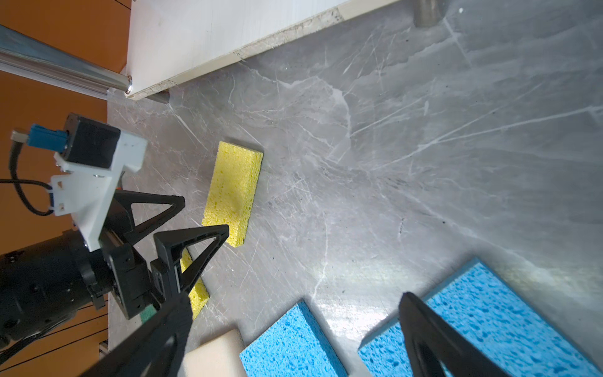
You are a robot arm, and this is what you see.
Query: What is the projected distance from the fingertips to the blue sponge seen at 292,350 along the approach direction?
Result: 0.06 m.
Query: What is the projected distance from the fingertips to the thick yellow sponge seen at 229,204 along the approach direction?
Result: 0.18 m.
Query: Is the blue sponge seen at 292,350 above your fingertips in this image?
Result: No.
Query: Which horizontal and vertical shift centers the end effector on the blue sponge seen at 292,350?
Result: Left: 0.00 m; down: 0.16 m.
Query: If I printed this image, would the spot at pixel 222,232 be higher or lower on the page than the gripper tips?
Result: Higher.
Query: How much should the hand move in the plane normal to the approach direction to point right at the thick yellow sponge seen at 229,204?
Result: Left: 0.09 m; down: 0.07 m.
